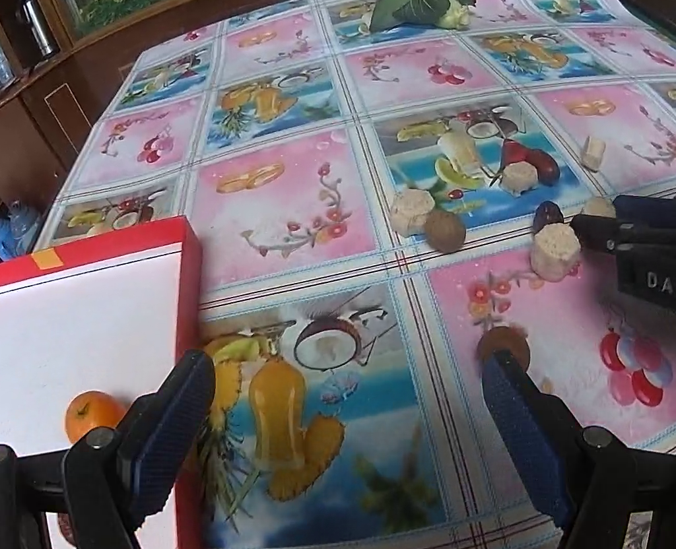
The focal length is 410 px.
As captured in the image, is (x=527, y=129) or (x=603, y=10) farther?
(x=603, y=10)

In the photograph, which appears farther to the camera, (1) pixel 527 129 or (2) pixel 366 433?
(1) pixel 527 129

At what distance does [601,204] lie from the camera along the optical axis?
0.658 ft

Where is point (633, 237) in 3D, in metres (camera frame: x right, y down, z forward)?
(0.127, -0.013, 0.141)

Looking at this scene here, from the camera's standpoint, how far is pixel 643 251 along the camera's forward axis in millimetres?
123

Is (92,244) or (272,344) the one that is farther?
(92,244)

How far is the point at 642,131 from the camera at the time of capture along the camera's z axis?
0.818ft

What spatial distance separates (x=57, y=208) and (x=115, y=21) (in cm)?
114.1

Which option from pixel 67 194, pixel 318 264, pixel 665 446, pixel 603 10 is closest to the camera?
pixel 665 446

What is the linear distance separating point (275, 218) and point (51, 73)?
136.0 centimetres

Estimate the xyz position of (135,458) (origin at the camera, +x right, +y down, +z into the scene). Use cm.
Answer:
(-4.0, 3.7, 6.8)

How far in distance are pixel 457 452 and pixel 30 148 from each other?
5.237ft

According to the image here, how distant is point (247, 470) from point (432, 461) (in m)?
0.083

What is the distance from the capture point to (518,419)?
85 mm

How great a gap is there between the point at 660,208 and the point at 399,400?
0.171 meters

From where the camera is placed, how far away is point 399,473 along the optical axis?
0.157 m

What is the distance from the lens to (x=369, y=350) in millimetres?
195

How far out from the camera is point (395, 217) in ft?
0.752

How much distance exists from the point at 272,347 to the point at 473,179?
163mm

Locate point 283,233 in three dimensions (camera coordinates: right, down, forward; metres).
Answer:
(-0.034, -0.025, 0.254)

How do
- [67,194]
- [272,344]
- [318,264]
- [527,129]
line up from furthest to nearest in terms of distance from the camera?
[67,194], [527,129], [318,264], [272,344]

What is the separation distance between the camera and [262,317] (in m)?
0.219

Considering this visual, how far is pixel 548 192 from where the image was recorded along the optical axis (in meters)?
0.232
